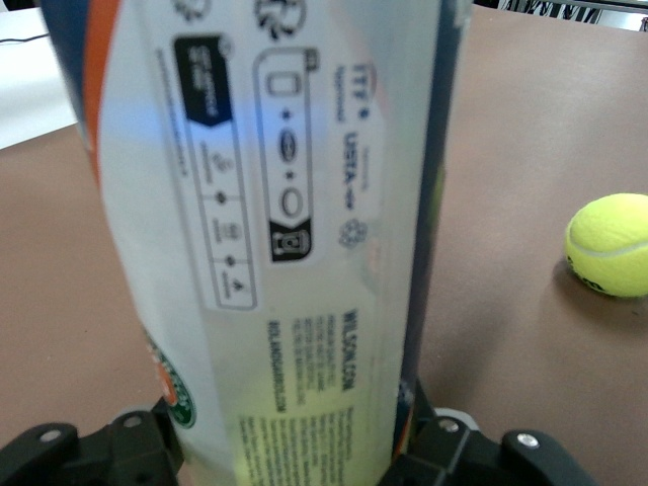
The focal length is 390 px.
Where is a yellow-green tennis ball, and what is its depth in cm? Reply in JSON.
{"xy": [611, 243], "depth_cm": 24.0}
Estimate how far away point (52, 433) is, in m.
0.10
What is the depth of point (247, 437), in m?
0.09
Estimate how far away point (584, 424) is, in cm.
20.2
